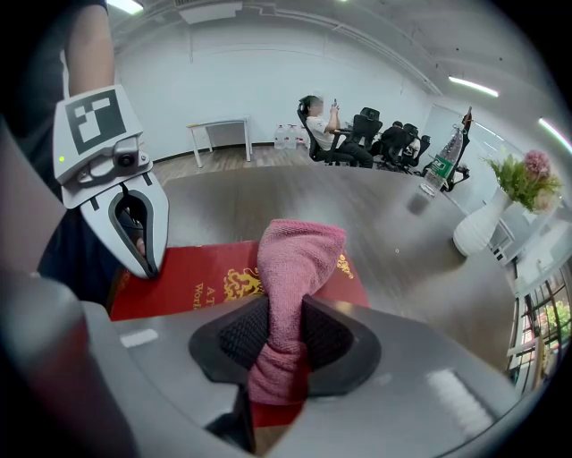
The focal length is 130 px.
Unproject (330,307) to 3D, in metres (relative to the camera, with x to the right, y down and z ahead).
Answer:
(0.029, 0.050, 0.079)

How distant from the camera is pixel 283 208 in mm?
263

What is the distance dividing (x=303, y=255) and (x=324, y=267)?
2.3 cm

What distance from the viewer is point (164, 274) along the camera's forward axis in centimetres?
11.6

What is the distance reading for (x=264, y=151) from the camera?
2.501 metres

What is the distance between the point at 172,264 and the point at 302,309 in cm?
14.8

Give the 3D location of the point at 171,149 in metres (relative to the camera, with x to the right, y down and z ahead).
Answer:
(-2.595, -1.810, 2.209)

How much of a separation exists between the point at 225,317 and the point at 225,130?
3.255 metres

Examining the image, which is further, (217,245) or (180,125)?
(180,125)

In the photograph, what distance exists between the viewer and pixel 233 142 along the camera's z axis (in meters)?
2.482

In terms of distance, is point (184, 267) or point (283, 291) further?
point (184, 267)

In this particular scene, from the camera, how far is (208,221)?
23.0 cm

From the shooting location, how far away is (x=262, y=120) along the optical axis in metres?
2.286

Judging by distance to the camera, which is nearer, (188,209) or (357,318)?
(357,318)

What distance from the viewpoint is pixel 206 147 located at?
2.408m

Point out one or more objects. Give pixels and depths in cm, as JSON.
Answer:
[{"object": "pink cloth", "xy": [297, 264], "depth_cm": 10.6}]

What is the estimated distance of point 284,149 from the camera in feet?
8.661

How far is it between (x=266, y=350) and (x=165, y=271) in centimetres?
13.3
